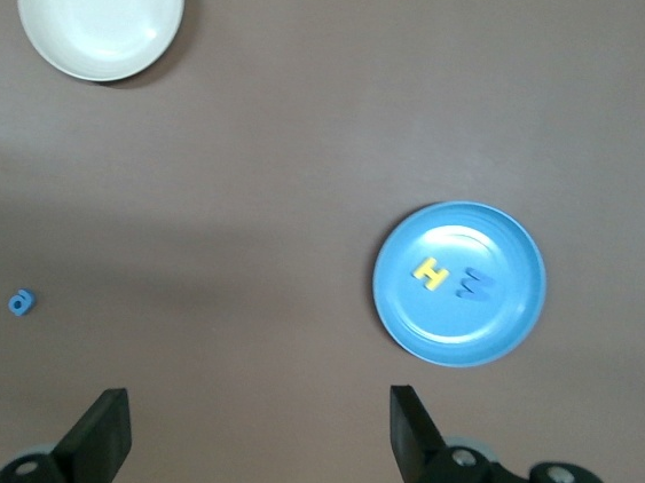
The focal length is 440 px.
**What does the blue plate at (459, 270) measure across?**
Roughly 19.8 centimetres.

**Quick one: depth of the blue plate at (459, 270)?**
Roughly 53.6 centimetres.

